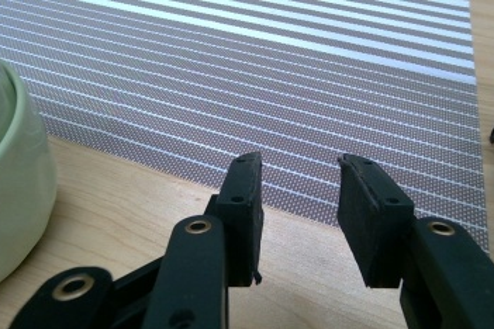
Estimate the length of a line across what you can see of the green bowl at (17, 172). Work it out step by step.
Real size ≈ 7.9 cm
Opposite edges: (17, 75), (17, 266)
Size in pixels = 266 − 75 = 191 px
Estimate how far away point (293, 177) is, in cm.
17.3
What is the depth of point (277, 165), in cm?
17.8
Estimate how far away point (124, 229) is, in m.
0.151
